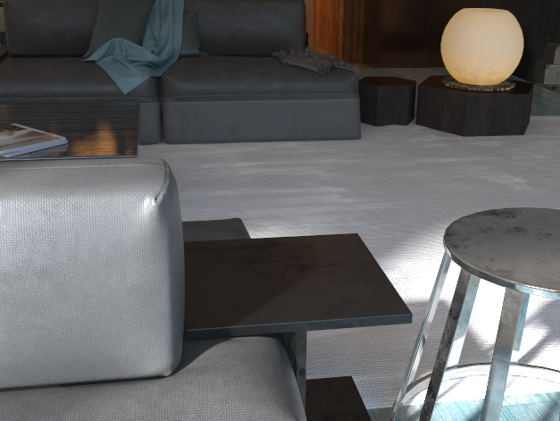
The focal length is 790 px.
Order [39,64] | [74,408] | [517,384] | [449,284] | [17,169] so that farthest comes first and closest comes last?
[39,64] > [449,284] > [517,384] > [17,169] > [74,408]

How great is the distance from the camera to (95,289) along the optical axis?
1.18 meters

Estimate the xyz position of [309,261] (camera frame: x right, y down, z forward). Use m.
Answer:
(0.06, 0.11, 1.66)

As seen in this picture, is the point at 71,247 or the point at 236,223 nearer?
the point at 71,247

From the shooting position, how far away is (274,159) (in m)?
3.83

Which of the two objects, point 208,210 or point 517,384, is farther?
point 208,210

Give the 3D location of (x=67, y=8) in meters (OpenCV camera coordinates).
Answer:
(-1.15, -1.09, 4.37)

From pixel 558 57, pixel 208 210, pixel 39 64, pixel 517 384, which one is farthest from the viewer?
pixel 558 57

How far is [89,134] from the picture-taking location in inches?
117

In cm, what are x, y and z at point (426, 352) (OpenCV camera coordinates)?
(39, 38, 208)

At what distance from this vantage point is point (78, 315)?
1.18m

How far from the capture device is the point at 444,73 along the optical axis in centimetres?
634

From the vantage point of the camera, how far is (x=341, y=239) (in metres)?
1.78

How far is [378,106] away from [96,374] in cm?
346

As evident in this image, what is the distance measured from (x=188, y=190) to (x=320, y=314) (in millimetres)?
1990

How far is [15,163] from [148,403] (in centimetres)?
44

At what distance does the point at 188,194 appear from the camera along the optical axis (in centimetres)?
330

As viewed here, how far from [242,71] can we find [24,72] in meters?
1.06

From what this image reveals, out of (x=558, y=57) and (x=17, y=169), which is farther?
(x=558, y=57)

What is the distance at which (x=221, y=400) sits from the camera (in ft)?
3.89

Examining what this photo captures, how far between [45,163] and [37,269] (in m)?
0.20

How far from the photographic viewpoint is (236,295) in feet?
4.94

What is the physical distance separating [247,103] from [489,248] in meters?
2.71
